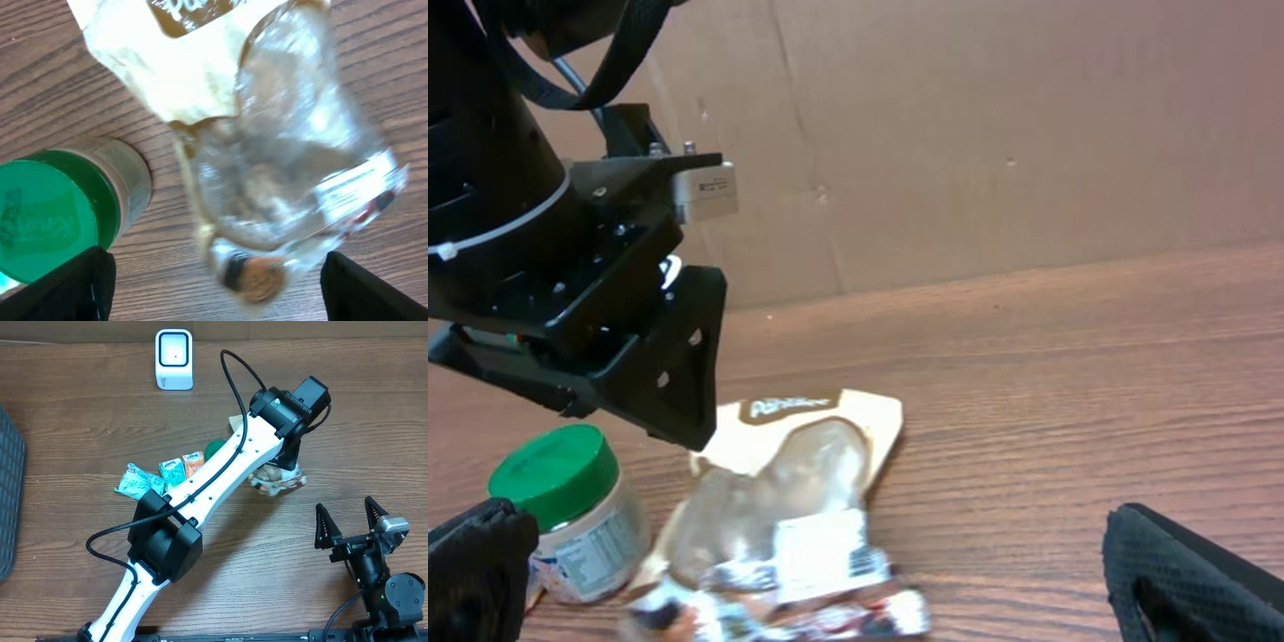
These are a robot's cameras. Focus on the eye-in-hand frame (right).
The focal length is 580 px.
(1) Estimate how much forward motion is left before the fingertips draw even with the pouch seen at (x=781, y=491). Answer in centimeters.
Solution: about 18.2 centimeters
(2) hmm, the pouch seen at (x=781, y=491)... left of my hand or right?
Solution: left
